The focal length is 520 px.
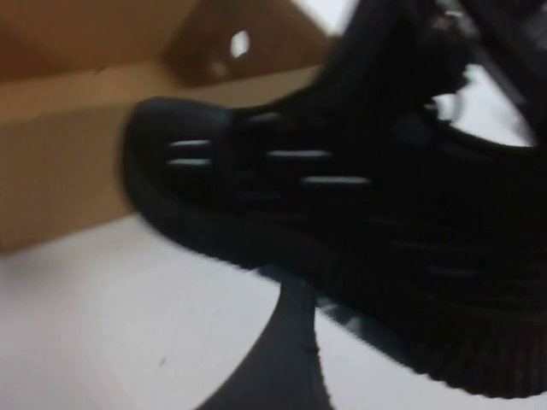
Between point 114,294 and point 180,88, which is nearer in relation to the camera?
point 114,294

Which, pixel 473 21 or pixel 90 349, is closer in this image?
pixel 473 21

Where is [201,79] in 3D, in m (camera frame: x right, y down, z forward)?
(-0.081, -0.161, 0.607)

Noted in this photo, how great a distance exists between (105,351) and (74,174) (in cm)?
12.7

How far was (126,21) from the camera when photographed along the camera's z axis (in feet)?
1.793

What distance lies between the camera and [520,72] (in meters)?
0.183

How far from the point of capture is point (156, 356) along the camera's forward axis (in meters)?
0.377

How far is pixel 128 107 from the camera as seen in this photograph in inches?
13.65

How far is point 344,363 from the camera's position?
1.350 feet

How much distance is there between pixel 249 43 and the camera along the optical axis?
23.24 inches

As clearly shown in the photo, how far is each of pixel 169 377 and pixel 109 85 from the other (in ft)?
1.084

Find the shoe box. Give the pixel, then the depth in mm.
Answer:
(60, 171), 352 mm

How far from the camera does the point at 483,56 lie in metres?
0.198

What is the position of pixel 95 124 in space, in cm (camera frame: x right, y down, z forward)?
(-11.4, -6.0, 33.9)

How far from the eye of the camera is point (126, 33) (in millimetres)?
557

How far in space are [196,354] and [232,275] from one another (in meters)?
0.079

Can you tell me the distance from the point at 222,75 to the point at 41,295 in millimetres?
347

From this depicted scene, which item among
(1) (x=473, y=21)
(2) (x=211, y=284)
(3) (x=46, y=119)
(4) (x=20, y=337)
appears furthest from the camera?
(2) (x=211, y=284)
